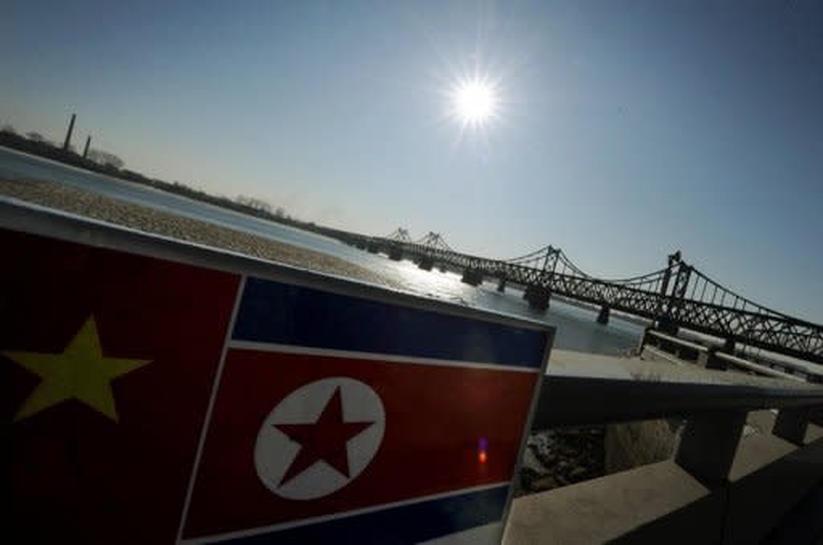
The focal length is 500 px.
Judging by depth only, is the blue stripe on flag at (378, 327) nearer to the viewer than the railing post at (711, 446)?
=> yep
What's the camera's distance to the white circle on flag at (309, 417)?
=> ~64.4 centimeters
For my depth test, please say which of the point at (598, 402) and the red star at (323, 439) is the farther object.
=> the point at (598, 402)
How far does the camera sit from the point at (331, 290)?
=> ~62.0 centimeters
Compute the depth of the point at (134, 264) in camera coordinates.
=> ~50.6 centimeters
